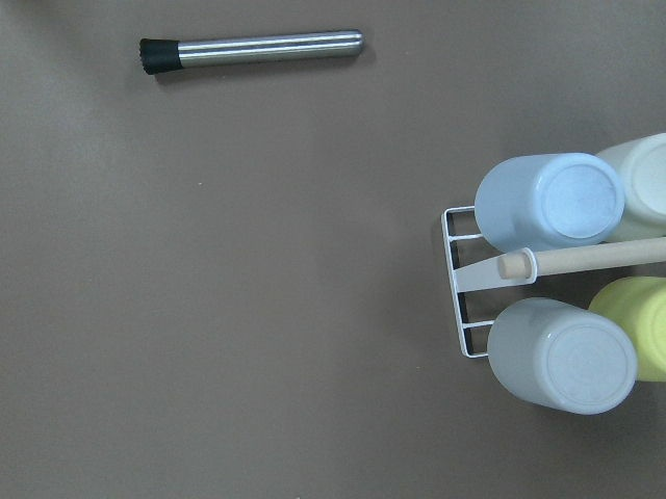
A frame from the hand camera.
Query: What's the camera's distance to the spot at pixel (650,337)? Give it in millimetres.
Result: About 281 millimetres.
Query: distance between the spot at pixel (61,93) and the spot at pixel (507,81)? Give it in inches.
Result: About 16.8 inches.
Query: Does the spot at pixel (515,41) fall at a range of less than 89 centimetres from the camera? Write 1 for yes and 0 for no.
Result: 1
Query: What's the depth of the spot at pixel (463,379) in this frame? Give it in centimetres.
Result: About 42.4 centimetres.
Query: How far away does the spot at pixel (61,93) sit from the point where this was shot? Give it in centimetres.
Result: About 46.4 centimetres.
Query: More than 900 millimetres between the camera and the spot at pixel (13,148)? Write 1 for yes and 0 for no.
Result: 0
